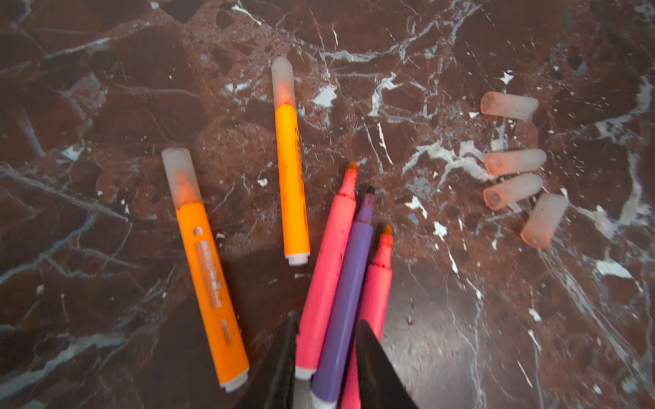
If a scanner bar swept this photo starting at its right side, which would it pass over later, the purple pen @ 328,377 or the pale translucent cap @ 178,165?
the pale translucent cap
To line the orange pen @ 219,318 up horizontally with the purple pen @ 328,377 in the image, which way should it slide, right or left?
right
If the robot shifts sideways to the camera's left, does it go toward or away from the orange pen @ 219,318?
toward
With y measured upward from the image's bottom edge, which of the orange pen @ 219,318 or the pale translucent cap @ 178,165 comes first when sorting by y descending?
the pale translucent cap
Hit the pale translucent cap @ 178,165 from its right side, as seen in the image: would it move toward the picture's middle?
no
